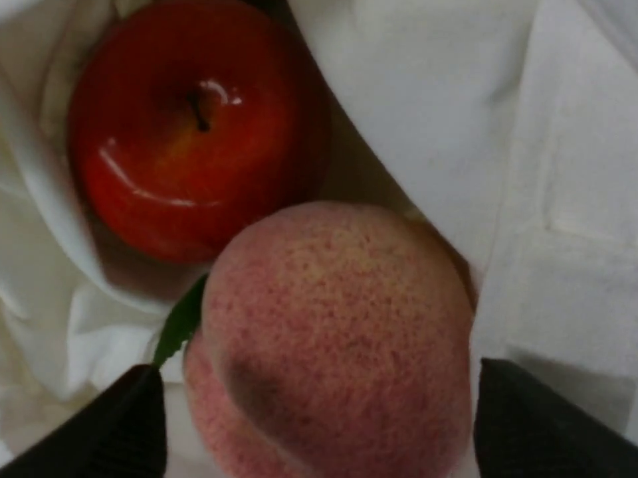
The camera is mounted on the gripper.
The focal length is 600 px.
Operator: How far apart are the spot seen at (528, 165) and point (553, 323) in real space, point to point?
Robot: 0.034 m.
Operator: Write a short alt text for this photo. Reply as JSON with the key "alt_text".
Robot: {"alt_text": "A shiny apple and fuzzy-looking pinkish fruit resting among pale cloth, with dark gripper fingertips at the bottom edge"}
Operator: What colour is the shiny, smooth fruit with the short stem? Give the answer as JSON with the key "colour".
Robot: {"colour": "red"}
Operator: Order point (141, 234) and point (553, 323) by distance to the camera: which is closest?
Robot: Point (553, 323).
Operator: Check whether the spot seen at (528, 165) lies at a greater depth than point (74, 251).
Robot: Nope.
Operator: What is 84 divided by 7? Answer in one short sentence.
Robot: 84 divided by 7 is 12.
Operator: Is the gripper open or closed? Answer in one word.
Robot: Open
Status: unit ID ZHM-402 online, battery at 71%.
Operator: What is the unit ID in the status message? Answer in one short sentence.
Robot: The unit ID is ZHM-402.
